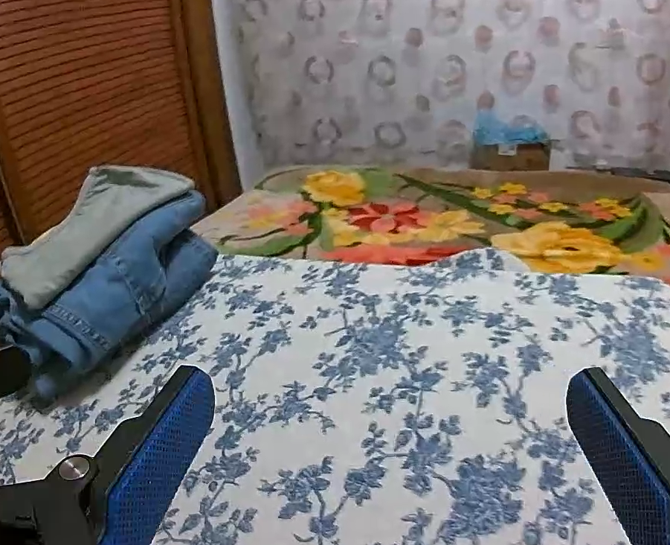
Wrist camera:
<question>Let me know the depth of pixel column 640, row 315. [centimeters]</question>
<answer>38.9</answer>
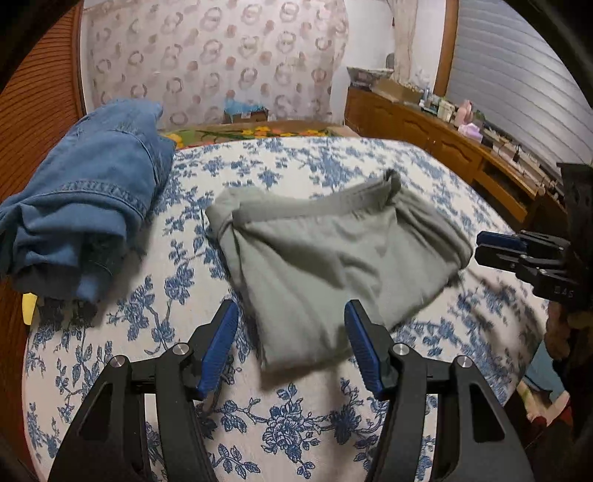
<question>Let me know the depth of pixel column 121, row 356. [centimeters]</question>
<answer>6.1</answer>
